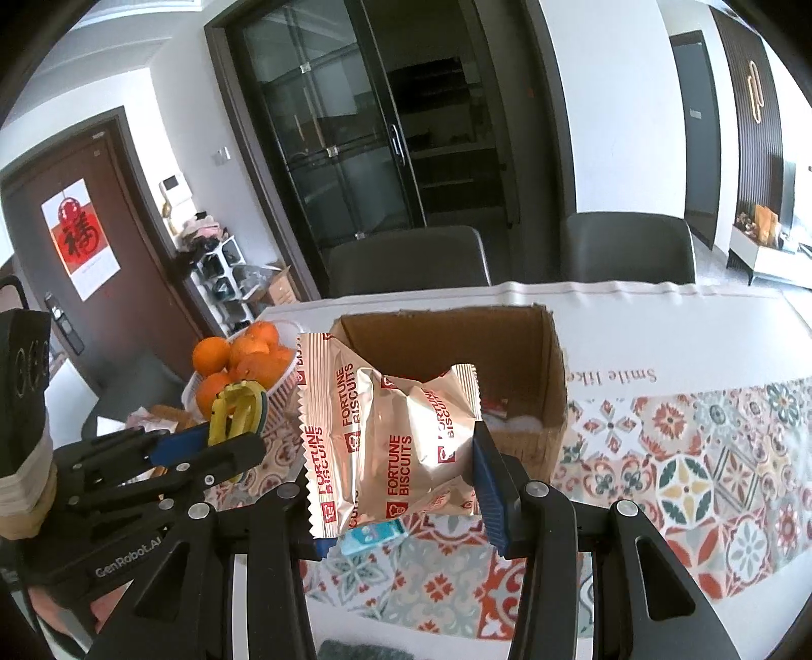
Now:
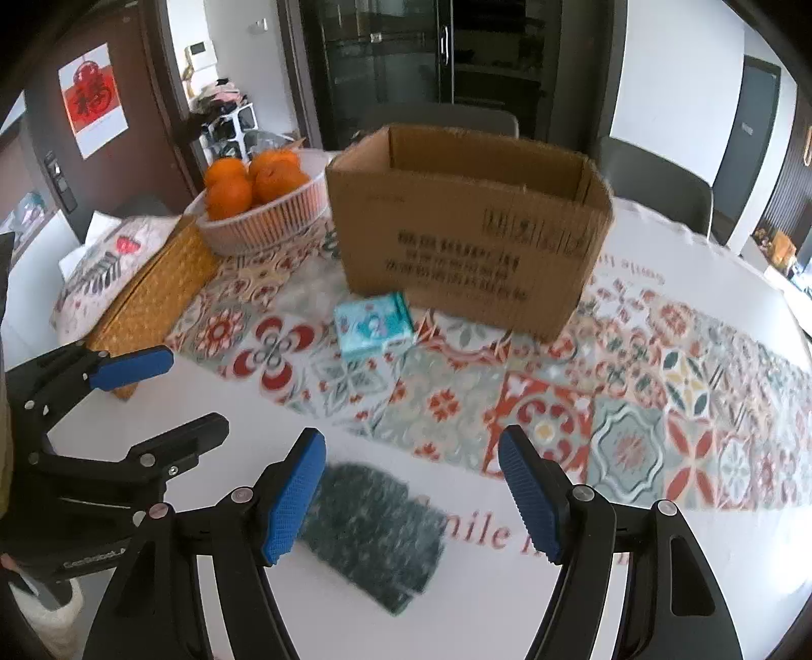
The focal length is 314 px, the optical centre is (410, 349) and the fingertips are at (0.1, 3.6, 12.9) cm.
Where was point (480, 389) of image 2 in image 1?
[470, 569]
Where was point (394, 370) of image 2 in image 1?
[392, 562]
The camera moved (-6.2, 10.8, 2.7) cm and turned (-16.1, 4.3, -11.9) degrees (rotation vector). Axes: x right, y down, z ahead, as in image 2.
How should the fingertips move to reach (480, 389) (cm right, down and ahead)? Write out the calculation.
Same point in image 1: (470, 569)
Lens distortion: large, but it mostly cancels out here
Corrected for the turn = (470, 569) rotated by (16.1, -4.3, 11.9) degrees = (408, 460)
Parallax in x = 408 - 480 = -72 px
Pixels from centre = 408 - 410 = -2 px
Depth = (focal length * move right - pixels from centre * move ahead) / parallax = (314 * (-6.2) - (-2) * 2.7) / (-72) = (-1946.8 - (-5.4)) / (-72) = -1941.4 / (-72) = 27.0 cm
Right of the camera ~ 6.2 cm
Down from the camera ~ 3.5 cm
Offset = (right, down, depth) - fingertips = (6.2, 3.5, 27.0) - (0.1, 3.6, 12.9) = (6.1, -0.1, 14.1) cm
Between the fingers? no
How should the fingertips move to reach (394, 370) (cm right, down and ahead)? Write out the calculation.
Same point in image 1: (392, 562)
Lens distortion: too large to triangulate
Estimated depth ~ 29.1 cm
Right of the camera = (x - centre x) * depth / focal length = (394 - 410) * 29.1 / 314 = -1.5 cm
Down from the camera = (y - centre y) * depth / focal length = (370 - 349) * 29.1 / 314 = 1.9 cm
Offset = (right, down, depth) - fingertips = (-1.5, 1.9, 29.1) - (0.1, 3.6, 12.9) = (-1.6, -1.7, 16.2) cm
Between the fingers? no
